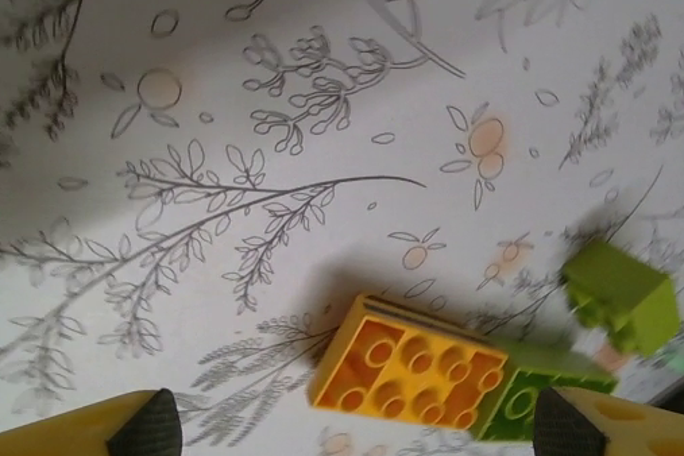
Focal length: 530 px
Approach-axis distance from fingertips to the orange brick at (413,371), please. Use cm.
Along the tool axis, the orange brick at (413,371) sits beyond the tool tip by 4.8 centimeters.

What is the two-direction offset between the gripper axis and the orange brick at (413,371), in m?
The in-plane displacement from the gripper axis to the orange brick at (413,371) amounts to 0.018 meters to the right and 0.034 meters down.

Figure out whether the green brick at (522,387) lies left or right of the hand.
To grasp the green brick at (522,387), the jaws have to slide right.

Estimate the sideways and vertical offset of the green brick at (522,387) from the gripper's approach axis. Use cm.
Aligning the claw with the green brick at (522,387) in the gripper's own frame takes 5.9 centimeters to the right and 6.0 centimeters down.

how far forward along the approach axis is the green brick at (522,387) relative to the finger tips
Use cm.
For the fingertips to be even with the green brick at (522,387), the arm must advance 6.9 centimeters.

